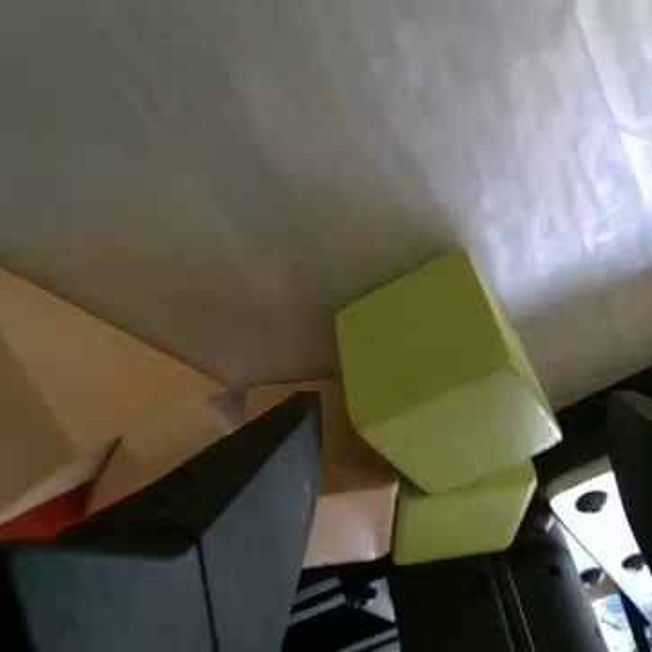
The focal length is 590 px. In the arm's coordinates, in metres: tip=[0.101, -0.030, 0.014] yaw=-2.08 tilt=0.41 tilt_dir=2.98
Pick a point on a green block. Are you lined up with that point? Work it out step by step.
Green block: pixel (441, 384)
Going straight down, the gripper lands at: (456, 424)
Gap right in the picture ≈ -0.003 m
Gap up in the picture ≈ 0.012 m
Picture right, in the arm's axes = (cos(yaw), sin(yaw)) = (cos(-2.08), sin(-2.08)) = (-0.487, -0.873)
Picture up, in the arm's axes = (-sin(yaw), cos(yaw)) = (0.873, -0.487)
Move = gap right · picture right + gap up · picture up = -0.003 · (-0.487, -0.873) + 0.012 · (0.873, -0.487) = (0.012, -0.003) m
New position = tip + move = (0.101, -0.030) + (0.012, -0.003) = (0.113, -0.033) m
Length of the move = √(0.012² + (-0.003)²) = 0.012 m
Lined up (within 0.02 m)? 0.012 < 0.02, so yes
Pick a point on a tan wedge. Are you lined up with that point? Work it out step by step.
Tan wedge: pixel (15, 370)
Going straight down, the gripper lands at: (456, 424)
Gap right in the picture ≈ -0.075 m
Gap up in the picture ≈ 0.015 m
Picture right, in the arm's axes = (cos(yaw), sin(yaw)) = (cos(-2.08), sin(-2.08)) = (-0.487, -0.873)
Picture up, in the arm's axes = (-sin(yaw), cos(yaw)) = (0.873, -0.487)
Move = gap right · picture right + gap up · picture up = -0.075 · (-0.487, -0.873) + 0.015 · (0.873, -0.487) = (0.050, 0.058) m
New position = tip + move = (0.101, -0.030) + (0.050, 0.058) = (0.151, 0.028) m
Length of the move = √(0.050² + 0.058²) = 0.077 m
Lined up (within 0.02 m)? 0.077 ≥ 0.02, so no
